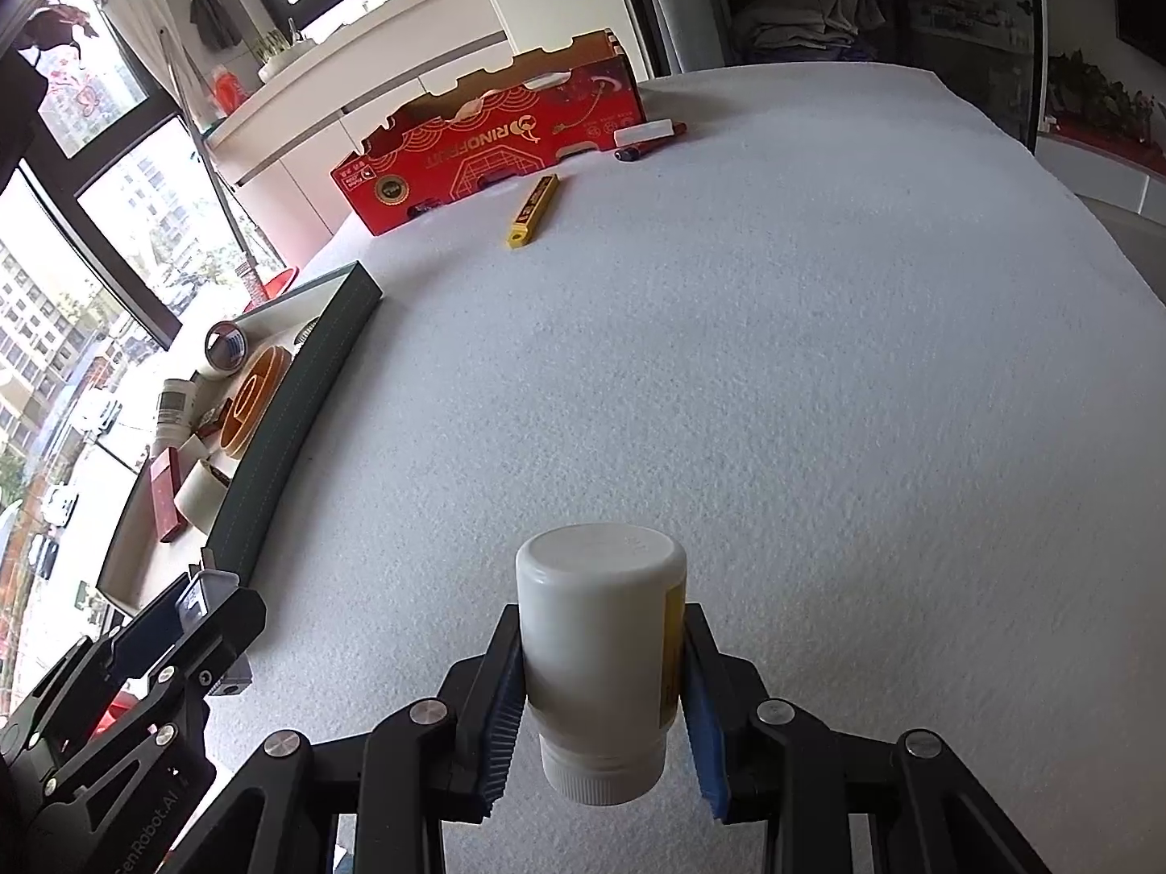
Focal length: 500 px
**Moving straight from the camera at a steady speed, which of the white bottle at 599,592 or the yellow cutter at 524,225 would be reached sooner?**
the white bottle

**A scan reads the image's pixels row by row starting from the bottom. Which does it reach first, the yellow cutter at 524,225 or the white bottle at 599,592?**
the white bottle

